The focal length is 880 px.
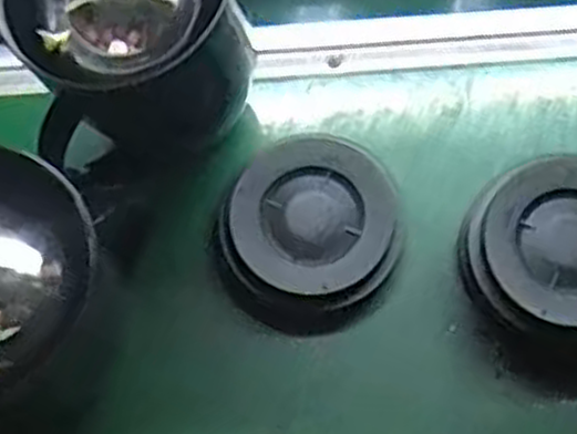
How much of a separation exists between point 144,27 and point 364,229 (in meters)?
0.193

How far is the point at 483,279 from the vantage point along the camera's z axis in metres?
0.558

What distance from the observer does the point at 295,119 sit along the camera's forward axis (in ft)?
2.071

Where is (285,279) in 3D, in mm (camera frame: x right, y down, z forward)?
(-2, 41, 577)

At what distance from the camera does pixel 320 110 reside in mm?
639

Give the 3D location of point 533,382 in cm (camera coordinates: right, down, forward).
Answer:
(15.9, 10.8, 57.1)

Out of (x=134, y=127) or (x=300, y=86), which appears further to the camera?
(x=300, y=86)

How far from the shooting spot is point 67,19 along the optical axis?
1.619ft

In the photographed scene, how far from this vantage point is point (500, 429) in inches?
22.19

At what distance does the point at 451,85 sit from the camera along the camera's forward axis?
0.651 m

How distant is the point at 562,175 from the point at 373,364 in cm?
17.3

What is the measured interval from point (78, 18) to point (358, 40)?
0.239 m

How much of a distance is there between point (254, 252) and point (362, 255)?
7.2 centimetres

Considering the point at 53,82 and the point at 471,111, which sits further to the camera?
the point at 471,111

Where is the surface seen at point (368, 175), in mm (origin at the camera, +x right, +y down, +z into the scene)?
(54, -28, 594)

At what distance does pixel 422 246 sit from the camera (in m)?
0.603

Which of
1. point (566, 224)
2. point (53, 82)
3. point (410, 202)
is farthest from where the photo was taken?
point (410, 202)

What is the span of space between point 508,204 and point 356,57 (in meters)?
0.171

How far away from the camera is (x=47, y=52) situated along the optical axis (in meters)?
0.491

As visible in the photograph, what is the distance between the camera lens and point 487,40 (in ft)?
2.178

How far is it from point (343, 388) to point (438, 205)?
0.467ft

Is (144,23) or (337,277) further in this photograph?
(337,277)

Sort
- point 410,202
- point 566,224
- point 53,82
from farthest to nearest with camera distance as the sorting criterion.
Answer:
point 410,202, point 566,224, point 53,82
